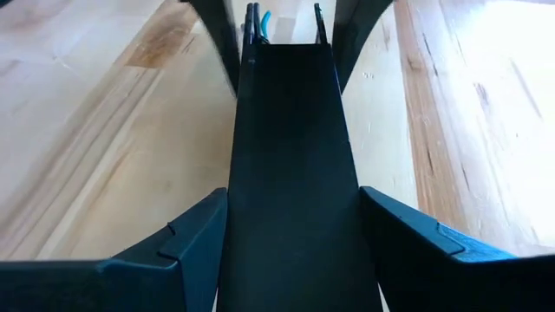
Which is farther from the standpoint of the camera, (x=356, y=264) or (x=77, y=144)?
(x=77, y=144)

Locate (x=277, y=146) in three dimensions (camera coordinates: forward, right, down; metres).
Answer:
(0.109, 0.001, -0.004)

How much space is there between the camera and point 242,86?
130 millimetres

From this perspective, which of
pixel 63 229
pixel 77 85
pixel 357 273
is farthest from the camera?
pixel 77 85

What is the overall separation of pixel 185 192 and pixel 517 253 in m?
0.174

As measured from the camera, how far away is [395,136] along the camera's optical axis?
177mm

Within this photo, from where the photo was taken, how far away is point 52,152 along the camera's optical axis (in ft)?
0.573

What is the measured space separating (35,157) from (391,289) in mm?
209

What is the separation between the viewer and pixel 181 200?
6.13 inches

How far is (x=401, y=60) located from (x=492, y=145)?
9.0 cm

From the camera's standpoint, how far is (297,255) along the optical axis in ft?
0.279

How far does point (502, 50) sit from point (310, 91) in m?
0.200

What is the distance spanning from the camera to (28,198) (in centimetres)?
15.7

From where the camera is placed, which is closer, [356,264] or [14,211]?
[356,264]

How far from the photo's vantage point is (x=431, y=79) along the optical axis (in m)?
0.206

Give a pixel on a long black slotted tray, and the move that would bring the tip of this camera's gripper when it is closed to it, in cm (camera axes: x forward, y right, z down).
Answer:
(290, 173), offset (-0.7, -0.5, -1.2)

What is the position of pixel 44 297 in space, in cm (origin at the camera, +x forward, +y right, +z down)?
(3.4, -2.8, 1.7)

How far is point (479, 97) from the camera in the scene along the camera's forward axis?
0.194m
